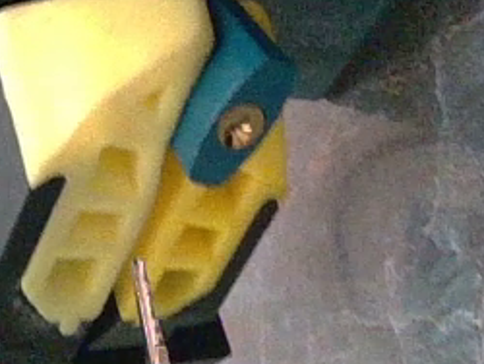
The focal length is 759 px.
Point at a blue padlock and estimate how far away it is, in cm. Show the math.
Location: (235, 84)
Edges: (214, 184), (254, 22)
Apparent size = sqrt((254 - 214)^2 + (184 - 22)^2) = 167 px
True size: about 2.8 cm
Depth = focal length * true size / apparent size = 759 * 2.8 / 167 = 12.7 cm
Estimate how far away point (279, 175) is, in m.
0.15
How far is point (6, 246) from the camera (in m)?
0.13
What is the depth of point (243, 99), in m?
0.12
